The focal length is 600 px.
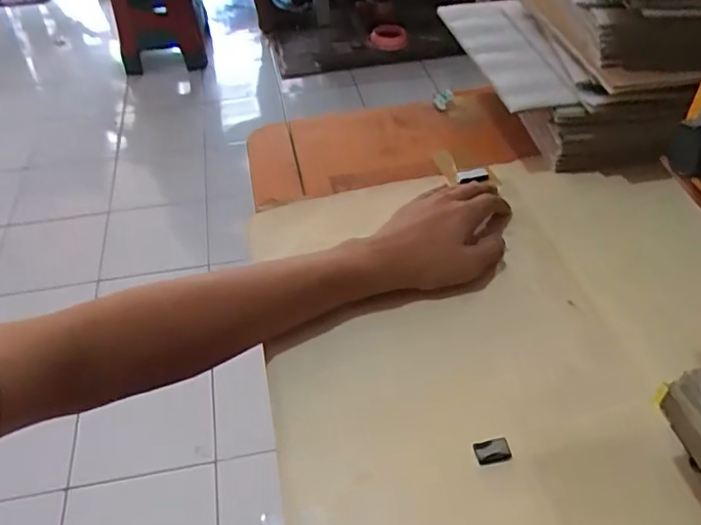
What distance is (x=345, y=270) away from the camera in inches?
18.80

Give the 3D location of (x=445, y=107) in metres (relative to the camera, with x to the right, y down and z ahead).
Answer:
(0.119, -0.195, 0.752)

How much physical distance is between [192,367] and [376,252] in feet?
0.55

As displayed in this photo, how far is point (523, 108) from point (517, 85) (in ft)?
0.09

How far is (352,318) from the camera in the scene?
49.2 centimetres

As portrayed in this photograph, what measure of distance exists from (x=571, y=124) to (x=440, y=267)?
0.23 metres

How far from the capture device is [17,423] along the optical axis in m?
0.39

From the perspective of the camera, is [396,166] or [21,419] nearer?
[21,419]

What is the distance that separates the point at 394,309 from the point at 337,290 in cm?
5.0

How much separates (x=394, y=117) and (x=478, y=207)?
264mm

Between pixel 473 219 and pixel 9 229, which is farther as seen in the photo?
pixel 9 229

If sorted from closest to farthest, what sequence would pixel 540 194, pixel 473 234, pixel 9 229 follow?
pixel 473 234, pixel 540 194, pixel 9 229

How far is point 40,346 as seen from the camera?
15.08 inches

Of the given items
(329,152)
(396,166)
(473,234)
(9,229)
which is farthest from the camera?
(9,229)

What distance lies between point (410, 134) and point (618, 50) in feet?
0.86

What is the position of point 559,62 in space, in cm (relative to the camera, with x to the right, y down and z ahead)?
(20.8, -20.0, 59.6)

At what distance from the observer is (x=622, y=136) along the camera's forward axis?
2.051 feet

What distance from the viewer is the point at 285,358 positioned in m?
0.47

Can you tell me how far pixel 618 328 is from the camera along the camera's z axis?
491mm

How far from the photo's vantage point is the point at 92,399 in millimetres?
424

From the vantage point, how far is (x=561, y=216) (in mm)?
570

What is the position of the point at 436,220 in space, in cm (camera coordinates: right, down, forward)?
(7.3, -3.5, 50.8)

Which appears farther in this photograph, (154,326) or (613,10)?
(613,10)
